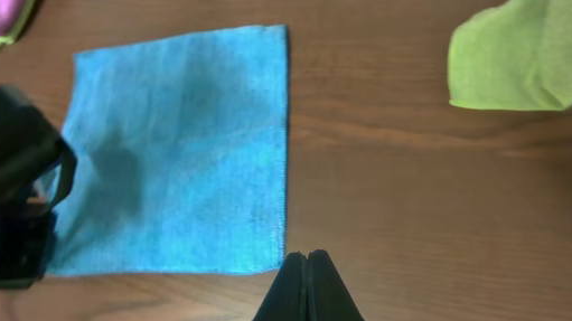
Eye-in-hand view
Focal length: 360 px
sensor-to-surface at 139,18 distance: 52 centimetres
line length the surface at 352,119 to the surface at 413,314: 19 centimetres
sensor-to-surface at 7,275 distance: 32 centimetres
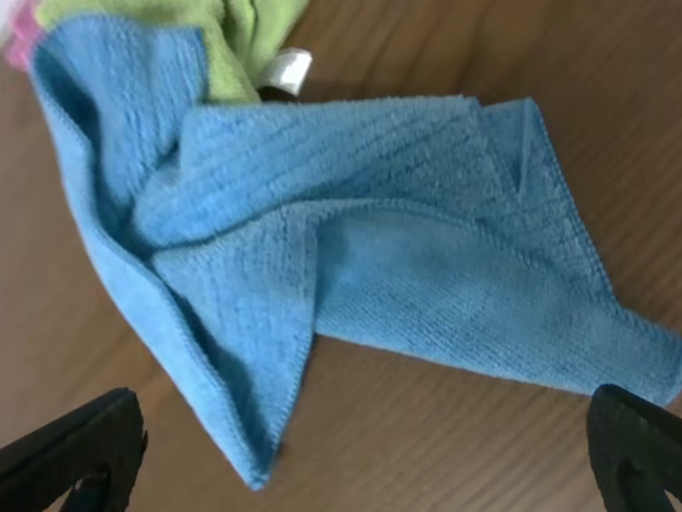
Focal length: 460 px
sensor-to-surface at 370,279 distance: 18 centimetres
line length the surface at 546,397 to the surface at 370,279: 8 centimetres
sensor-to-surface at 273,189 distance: 19 centimetres
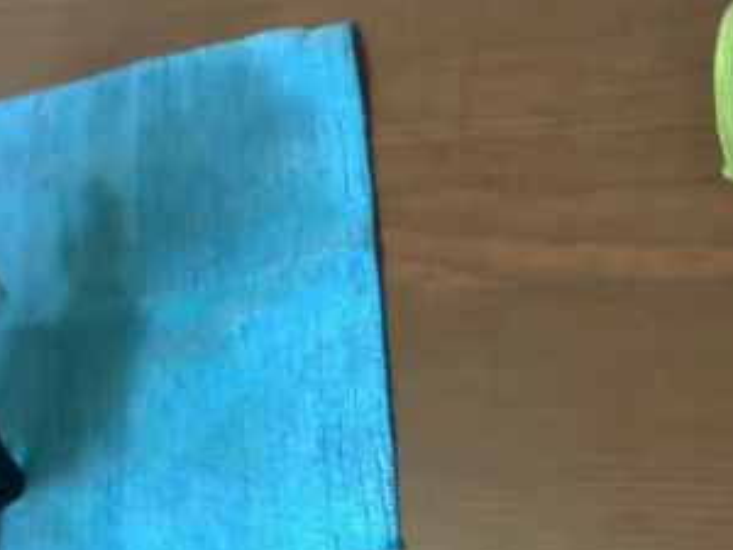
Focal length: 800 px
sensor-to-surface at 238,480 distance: 38 centimetres
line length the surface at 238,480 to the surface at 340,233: 13 centimetres
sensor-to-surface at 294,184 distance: 42 centimetres
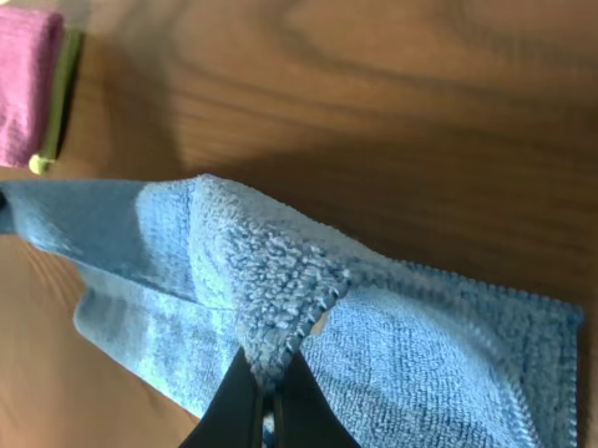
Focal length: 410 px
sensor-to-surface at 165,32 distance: 28 centimetres
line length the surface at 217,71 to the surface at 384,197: 14 centimetres
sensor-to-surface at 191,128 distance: 25 centimetres
